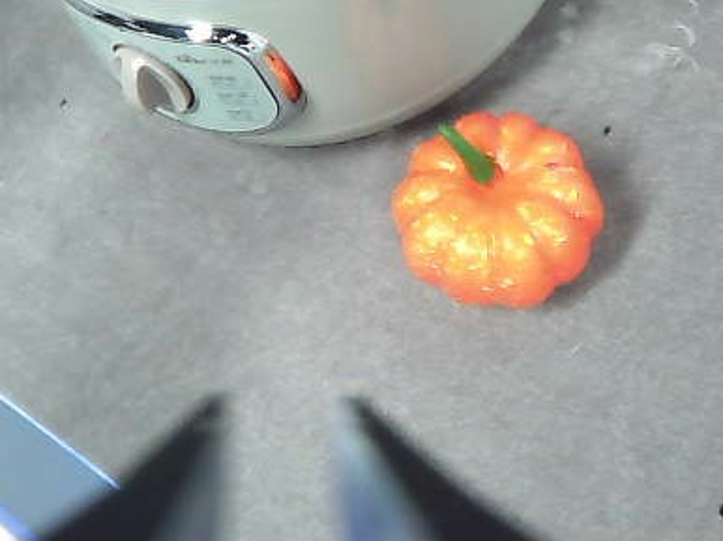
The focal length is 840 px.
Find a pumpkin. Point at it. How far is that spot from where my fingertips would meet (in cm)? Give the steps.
Where the fingertips would meet: pixel (283, 412), depth: about 13.4 cm
Pumpkin: pixel (495, 208), depth: about 32.9 cm
Forward = object depth - fingertip depth = 32.9 - 13.4 = 19.5 cm
Right of the fingertips: about 8.2 cm
Down from the fingertips: about -4.2 cm
Distance = sqrt(forward^2 + right^2 + down^2) = sqrt(19.5^2 + 8.2^2 + (-4.2)^2) = 21.6 cm
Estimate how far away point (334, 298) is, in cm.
39.5
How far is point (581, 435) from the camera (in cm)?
33.7
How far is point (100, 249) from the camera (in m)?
0.45
